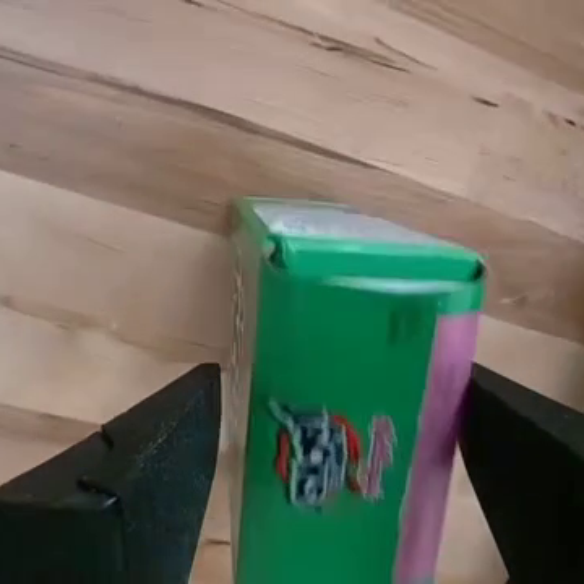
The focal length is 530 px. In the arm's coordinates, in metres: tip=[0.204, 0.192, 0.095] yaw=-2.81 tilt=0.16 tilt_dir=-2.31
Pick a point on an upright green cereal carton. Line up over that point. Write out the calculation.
Upright green cereal carton: at (356, 407)
Going straight down, the gripper lands at: (343, 383)
Offset right in the image: about -0.002 m
Offset up in the image: about 0.005 m, after correcting for the viewing angle (in raw pixels, the point is below the landing spot)
Image right, in the arm's axes = (cos(yaw), sin(yaw)) = (cos(-2.81), sin(-2.81)) = (-0.946, -0.326)
Image up, in the arm's axes = (-sin(yaw), cos(yaw)) = (0.326, -0.946)
Move = offset right * image right + offset up * image up = -0.002 * (-0.946, -0.326) + 0.005 * (0.326, -0.946) = (0.004, -0.004) m
Target = tip + move = (0.204, 0.192) + (0.004, -0.004) = (0.208, 0.188) m
Distance to move = sqrt(0.004^2 + (-0.004)^2) = 0.006 m
Already lined up (within 0.02 m)? 0.006 < 0.02, so yes
